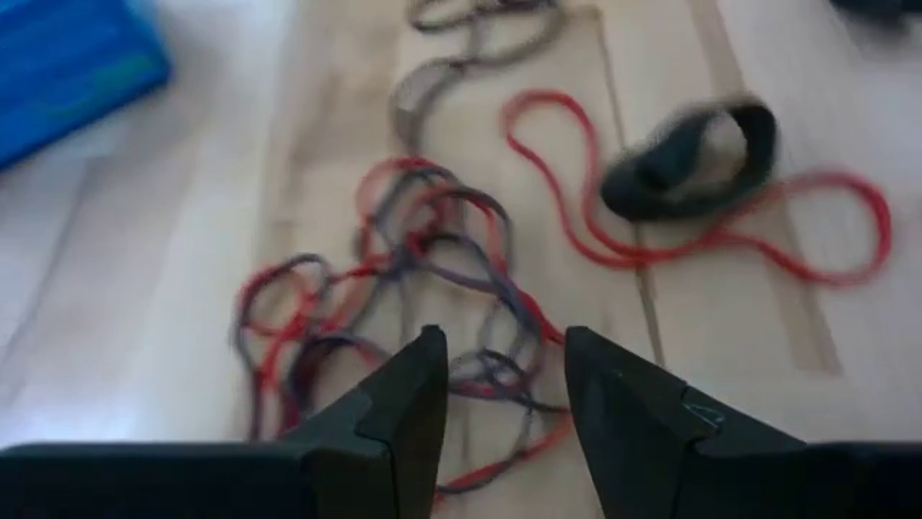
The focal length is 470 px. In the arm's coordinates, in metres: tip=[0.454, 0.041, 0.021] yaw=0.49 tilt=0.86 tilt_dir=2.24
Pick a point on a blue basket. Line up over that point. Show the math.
Blue basket: at (84, 62)
Going straight down, the gripper lands at: (520, 374)
Offset right in the picture ≈ -0.177 m
Offset up in the picture ≈ 0.136 m
Picture right, in the arm's axes = (cos(yaw), sin(yaw)) = (cos(0.49), sin(0.49)) = (0.882, 0.471)
Picture up, in the arm's axes = (-sin(yaw), cos(yaw)) = (-0.471, 0.882)
Move = offset right * picture right + offset up * picture up = -0.177 * (0.882, 0.471) + 0.136 * (-0.471, 0.882) = (-0.220, 0.037) m
New position = tip + move = (0.454, 0.041) + (-0.220, 0.037) = (0.234, 0.078) m
Length of the move = sqrt((-0.220)^2 + 0.037^2) = 0.223 m
Lined up before the move (within 0.02 m)? 0.223 >= 0.02, so no
